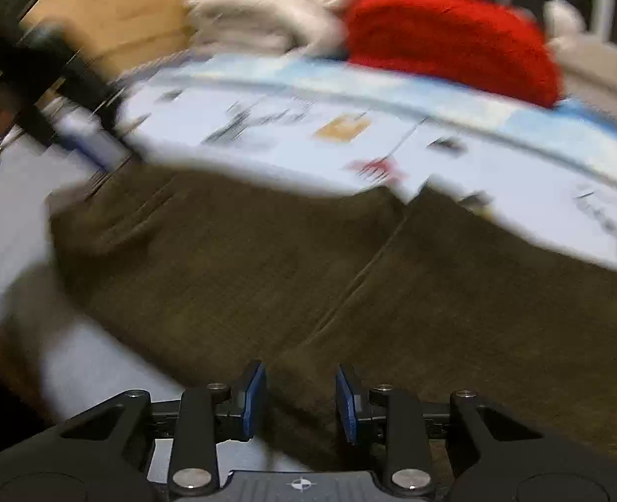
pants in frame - Yes.
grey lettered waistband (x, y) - Not visible.
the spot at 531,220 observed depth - 41.6 cm.
